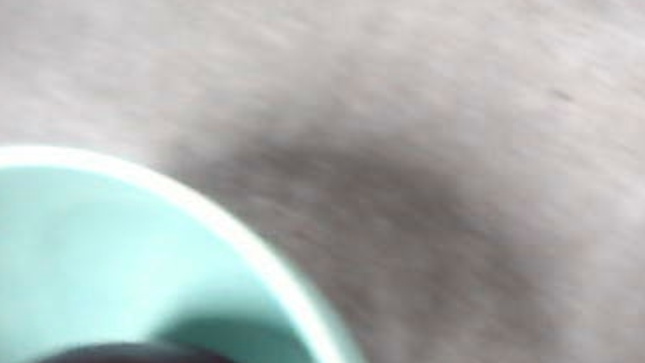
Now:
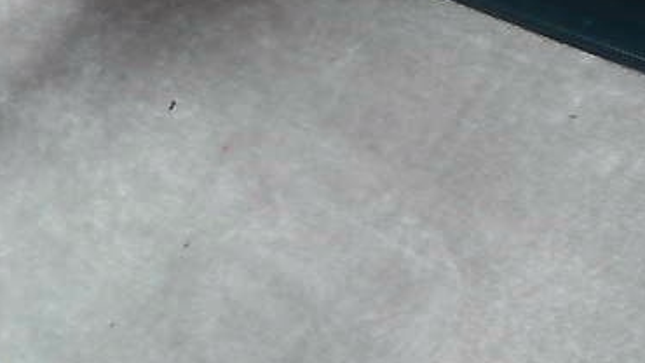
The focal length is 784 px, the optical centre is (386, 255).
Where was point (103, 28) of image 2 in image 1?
out of view
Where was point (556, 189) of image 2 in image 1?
[533, 255]
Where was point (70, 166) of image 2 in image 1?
out of view
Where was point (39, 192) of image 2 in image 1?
out of view
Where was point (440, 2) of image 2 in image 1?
out of view
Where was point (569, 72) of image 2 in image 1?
out of view
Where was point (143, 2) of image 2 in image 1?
out of view
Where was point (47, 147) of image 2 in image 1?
out of view
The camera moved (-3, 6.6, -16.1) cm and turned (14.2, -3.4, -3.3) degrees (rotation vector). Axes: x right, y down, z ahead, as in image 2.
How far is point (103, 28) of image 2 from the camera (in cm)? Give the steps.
In image 1: out of view, so can't triangulate
Depth by eye ≈ 42.5 cm
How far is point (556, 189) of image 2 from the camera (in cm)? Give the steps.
In image 1: (533, 255)
Lens distortion: small
Corrected for the turn = (533, 255) rotated by (-14.2, 3.4, 3.3) degrees = (582, 465)
Disparity in y = 465 - 189 = 276 px
Pixels from centre = 465 - 255 = 210 px
Depth = (focal length · move down - pixels from centre · move ahead) / disparity = (784 · 6.6 - 210 · (-16.1)) / 276 = (5174.4 - (-3381)) / 276 = 8555.4 / 276 = 31.0 cm
